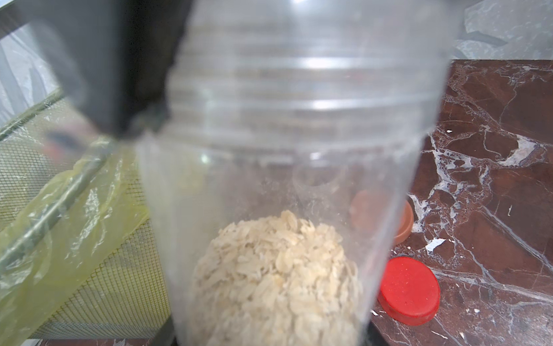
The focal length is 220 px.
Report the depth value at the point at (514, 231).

285 mm.

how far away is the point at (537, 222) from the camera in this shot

It's roughly 283 mm from the lens.

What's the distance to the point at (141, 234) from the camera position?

194 mm from the camera.

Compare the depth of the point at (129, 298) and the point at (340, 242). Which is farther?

The point at (129, 298), by depth.

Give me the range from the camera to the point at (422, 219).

About 329 mm.

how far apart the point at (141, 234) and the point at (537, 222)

~463 mm

